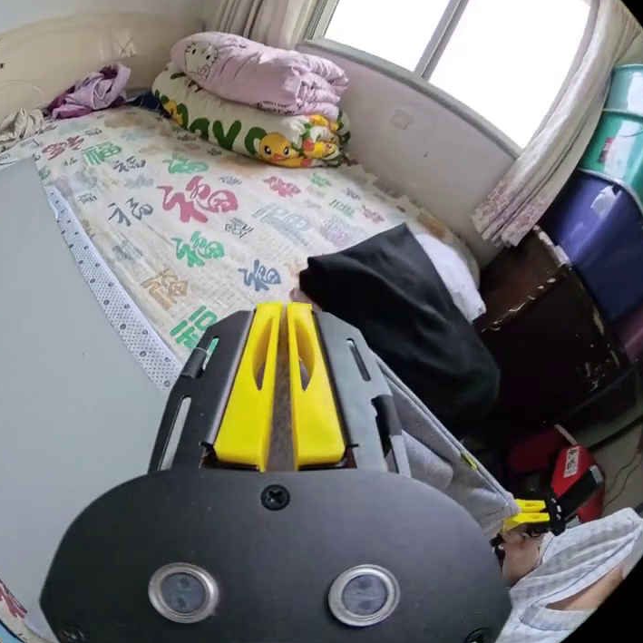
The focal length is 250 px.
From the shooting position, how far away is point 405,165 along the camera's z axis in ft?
3.709

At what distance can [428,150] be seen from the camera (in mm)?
1036

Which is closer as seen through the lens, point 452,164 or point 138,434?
point 138,434

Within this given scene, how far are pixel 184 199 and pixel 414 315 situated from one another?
0.603 meters

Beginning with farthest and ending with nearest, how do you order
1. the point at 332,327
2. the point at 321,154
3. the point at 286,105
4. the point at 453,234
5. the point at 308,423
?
the point at 453,234, the point at 321,154, the point at 286,105, the point at 332,327, the point at 308,423

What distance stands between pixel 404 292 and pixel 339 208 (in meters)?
0.593

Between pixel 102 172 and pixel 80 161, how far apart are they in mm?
144

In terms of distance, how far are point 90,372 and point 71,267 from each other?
232 millimetres

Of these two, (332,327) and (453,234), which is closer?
(332,327)

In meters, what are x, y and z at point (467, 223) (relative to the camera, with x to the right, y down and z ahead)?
(0.761, -0.473, 1.137)

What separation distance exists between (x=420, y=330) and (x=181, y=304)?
39.0cm

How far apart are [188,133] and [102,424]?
3.610 ft

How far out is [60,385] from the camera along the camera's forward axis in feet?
0.766

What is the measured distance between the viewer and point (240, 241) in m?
0.541

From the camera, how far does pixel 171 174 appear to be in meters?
0.586

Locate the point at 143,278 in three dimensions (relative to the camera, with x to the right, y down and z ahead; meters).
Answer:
(-0.324, -0.074, 0.388)

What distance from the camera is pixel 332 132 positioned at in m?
0.941

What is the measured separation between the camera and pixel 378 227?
87.0cm

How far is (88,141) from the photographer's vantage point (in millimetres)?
524

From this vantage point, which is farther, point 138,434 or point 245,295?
point 245,295

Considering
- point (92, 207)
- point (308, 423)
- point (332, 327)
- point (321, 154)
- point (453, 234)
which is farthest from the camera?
point (453, 234)

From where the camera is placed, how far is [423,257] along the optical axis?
44.8cm

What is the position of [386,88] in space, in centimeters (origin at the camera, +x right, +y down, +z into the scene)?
(37.7, -112.7, 91.6)
